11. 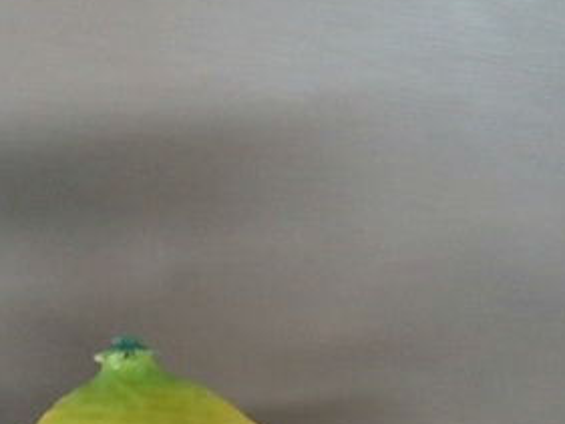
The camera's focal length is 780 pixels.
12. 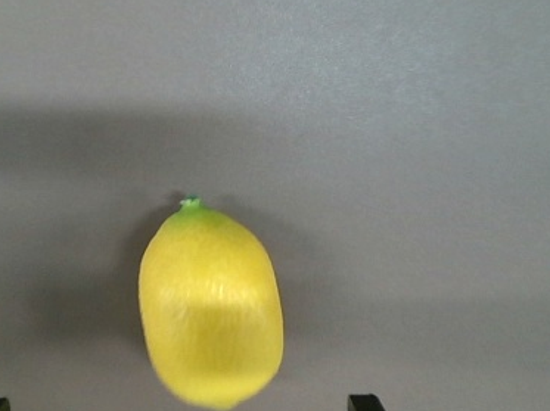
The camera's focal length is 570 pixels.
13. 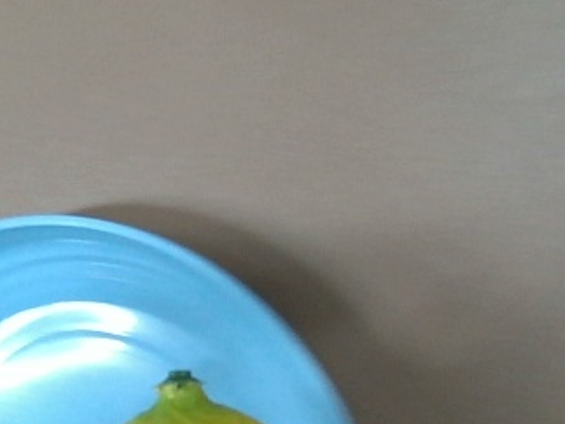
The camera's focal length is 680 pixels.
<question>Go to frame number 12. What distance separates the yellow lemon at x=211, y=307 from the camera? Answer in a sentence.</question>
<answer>The distance from the camera to the yellow lemon at x=211, y=307 is 22.4 cm.</answer>
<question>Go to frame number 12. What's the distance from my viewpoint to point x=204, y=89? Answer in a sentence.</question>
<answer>From the lens, point x=204, y=89 is about 25.9 cm away.</answer>
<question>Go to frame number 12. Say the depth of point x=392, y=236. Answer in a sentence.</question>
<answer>Point x=392, y=236 has a depth from the camera of 28.1 cm.</answer>
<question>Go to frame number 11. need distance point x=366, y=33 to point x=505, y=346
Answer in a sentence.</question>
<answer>A string stretched from point x=366, y=33 to point x=505, y=346 would measure 9.3 cm.</answer>
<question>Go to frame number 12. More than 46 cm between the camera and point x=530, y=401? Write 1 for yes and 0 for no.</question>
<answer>0</answer>
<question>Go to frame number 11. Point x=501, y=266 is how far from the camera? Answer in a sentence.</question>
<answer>The camera sees point x=501, y=266 at a depth of 21.3 cm.</answer>
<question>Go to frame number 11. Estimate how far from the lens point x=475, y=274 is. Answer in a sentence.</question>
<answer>As far as I can tell, point x=475, y=274 is 21.4 cm from the camera.</answer>
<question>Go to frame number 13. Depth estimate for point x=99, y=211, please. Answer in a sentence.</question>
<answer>Measured from the camera, point x=99, y=211 is 22.0 cm away.</answer>
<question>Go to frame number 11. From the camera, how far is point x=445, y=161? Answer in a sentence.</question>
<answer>The distance between the lens and point x=445, y=161 is 20.9 cm.</answer>
